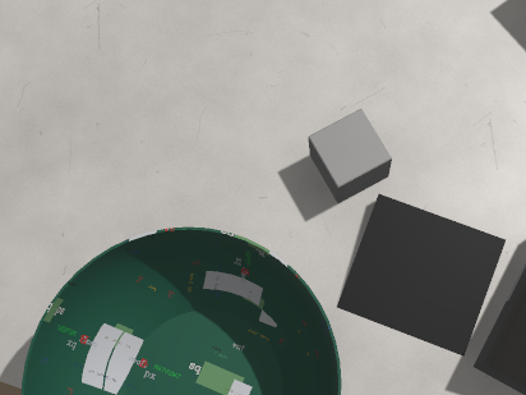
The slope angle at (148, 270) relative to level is 64°.
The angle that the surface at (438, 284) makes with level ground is 10°.
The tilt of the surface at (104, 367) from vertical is 40°.
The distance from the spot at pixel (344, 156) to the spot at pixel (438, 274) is 7.1 centimetres.
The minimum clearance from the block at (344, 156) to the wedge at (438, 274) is 0.7 centimetres.
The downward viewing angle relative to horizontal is 73°.
